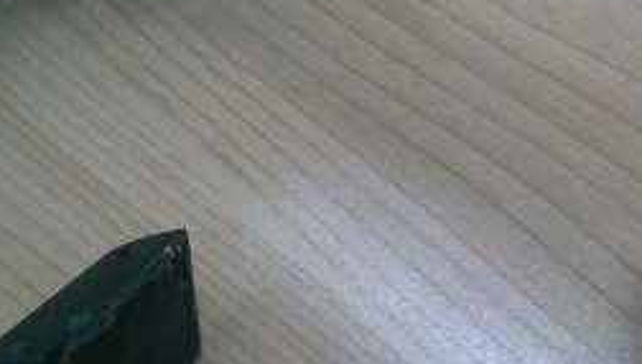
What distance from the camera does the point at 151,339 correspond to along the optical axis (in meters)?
0.07

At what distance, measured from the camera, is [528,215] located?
0.353ft

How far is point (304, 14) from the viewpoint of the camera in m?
0.14

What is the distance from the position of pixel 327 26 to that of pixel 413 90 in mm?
29

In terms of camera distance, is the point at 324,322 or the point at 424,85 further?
the point at 424,85

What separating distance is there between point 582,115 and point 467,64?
0.03m

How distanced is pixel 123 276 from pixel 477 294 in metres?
0.06

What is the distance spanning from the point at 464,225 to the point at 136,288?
0.208ft

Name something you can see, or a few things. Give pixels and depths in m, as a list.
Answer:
- table [490,148]: 0.117 m

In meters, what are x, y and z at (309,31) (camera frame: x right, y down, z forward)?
(-0.002, -0.037, 0.141)

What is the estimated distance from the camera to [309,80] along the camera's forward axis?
13.2cm

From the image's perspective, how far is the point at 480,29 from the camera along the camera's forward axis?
0.14m

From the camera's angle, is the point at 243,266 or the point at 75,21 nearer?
the point at 243,266

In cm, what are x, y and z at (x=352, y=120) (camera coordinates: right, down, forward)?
(0.8, -1.3, 12.5)

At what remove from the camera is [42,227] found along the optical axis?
12.0cm

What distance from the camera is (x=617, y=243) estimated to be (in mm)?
102

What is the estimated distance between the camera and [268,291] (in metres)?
0.11

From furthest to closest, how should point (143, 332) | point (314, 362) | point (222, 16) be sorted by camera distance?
point (222, 16), point (314, 362), point (143, 332)
